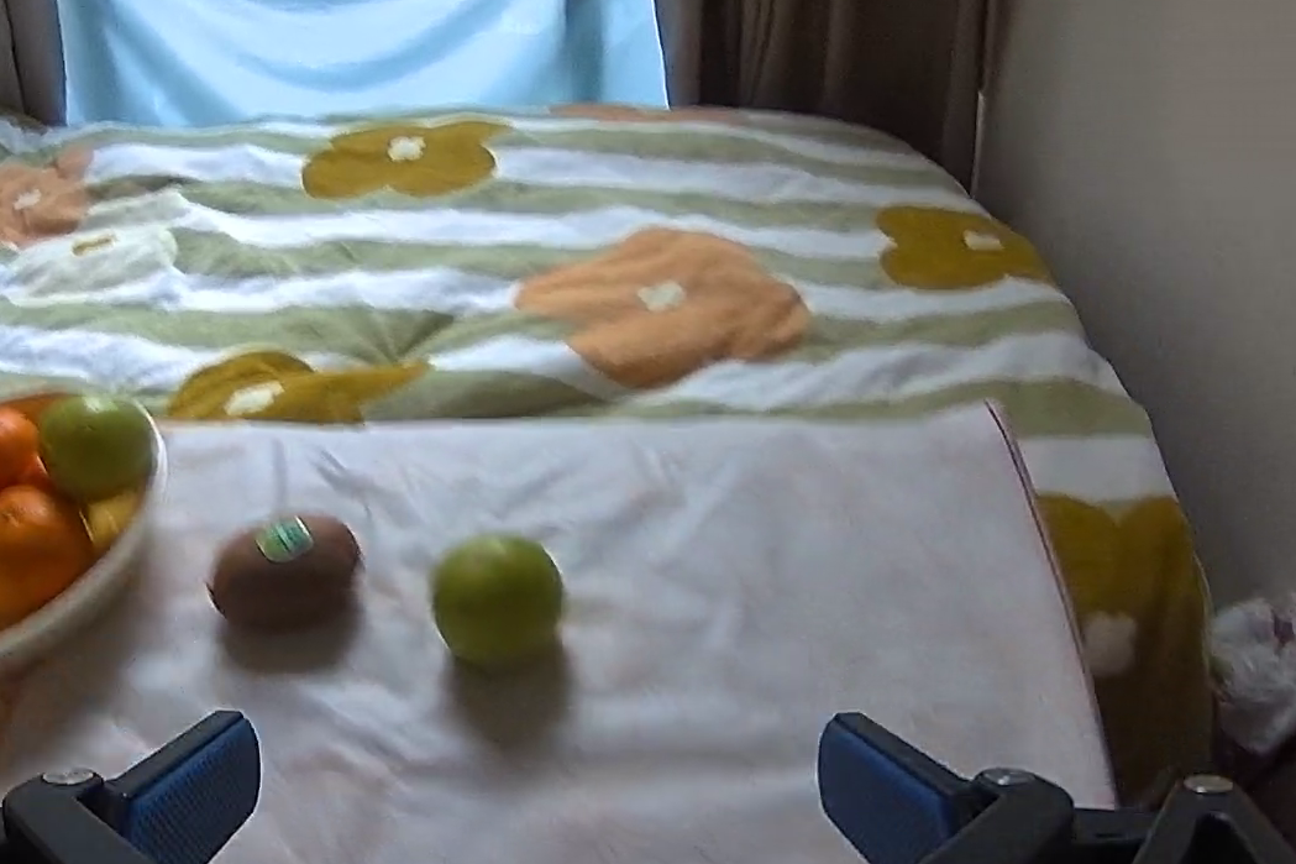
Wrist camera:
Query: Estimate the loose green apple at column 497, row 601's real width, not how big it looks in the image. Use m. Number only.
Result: 0.051
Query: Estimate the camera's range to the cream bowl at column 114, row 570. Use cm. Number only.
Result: 36.2
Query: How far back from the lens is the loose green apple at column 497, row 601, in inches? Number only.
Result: 13.5
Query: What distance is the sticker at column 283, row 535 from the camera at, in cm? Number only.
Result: 36.9
